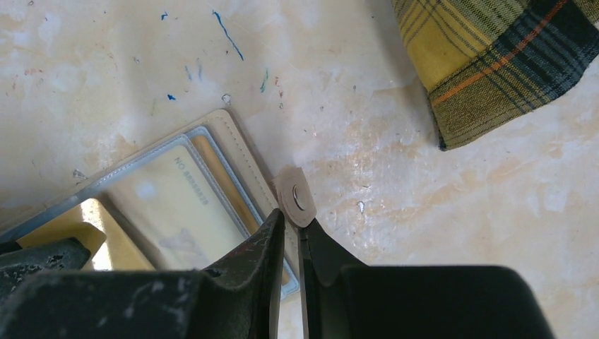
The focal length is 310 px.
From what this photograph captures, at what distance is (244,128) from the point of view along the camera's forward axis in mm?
147

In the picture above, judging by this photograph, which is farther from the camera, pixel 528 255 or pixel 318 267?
pixel 528 255

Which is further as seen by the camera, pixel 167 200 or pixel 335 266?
pixel 167 200

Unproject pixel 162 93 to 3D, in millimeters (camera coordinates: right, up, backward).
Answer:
(-64, 36, -142)

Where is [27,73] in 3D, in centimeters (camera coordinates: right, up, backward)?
(-12.4, 4.5, -13.7)

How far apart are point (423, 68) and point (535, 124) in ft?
0.254

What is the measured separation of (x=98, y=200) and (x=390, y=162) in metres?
0.143

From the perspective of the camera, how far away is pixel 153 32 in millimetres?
136

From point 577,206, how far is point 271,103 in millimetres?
171

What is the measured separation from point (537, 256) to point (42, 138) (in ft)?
0.861

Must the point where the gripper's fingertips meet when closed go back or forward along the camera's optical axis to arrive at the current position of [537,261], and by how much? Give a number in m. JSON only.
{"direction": "forward", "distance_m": 0.019}

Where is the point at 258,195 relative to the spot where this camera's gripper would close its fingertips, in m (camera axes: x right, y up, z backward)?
(-0.017, 0.008, -0.003)

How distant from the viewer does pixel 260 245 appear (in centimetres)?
9.6

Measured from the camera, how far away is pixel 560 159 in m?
0.157

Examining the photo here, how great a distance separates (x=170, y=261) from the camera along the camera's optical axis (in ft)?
0.506

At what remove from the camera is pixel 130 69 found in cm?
13.9

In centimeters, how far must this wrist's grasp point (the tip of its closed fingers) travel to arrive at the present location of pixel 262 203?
1.6

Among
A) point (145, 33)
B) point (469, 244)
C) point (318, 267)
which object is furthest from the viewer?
point (469, 244)

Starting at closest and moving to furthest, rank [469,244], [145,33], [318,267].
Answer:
1. [318,267]
2. [145,33]
3. [469,244]

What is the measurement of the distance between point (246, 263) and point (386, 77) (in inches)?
4.29

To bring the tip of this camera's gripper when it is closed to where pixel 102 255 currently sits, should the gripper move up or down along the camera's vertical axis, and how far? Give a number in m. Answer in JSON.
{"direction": "down", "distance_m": 0.021}

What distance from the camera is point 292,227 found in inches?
6.15

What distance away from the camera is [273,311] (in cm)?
10.2

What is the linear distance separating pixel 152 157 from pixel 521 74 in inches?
5.98

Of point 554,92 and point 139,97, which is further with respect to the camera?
point 139,97

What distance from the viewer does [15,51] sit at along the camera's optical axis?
0.136m

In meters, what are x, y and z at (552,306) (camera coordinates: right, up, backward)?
(0.145, -0.078, -0.174)
